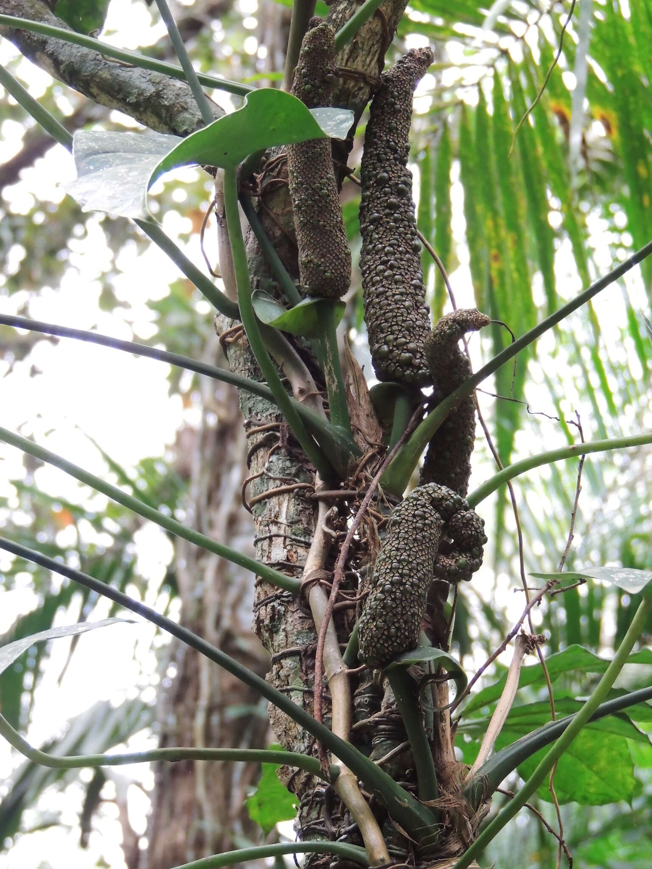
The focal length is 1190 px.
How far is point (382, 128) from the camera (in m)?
0.772
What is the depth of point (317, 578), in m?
0.709
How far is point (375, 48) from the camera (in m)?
0.786
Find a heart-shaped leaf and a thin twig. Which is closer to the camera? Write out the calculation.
Heart-shaped leaf: pixel (209, 145), depth ≈ 56.5 cm
Thin twig: pixel (341, 564), depth ≈ 68.8 cm
Compare the depths: 56.5 < 68.8
Answer: heart-shaped leaf
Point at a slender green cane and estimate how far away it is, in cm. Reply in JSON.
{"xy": [256, 330], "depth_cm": 67.5}
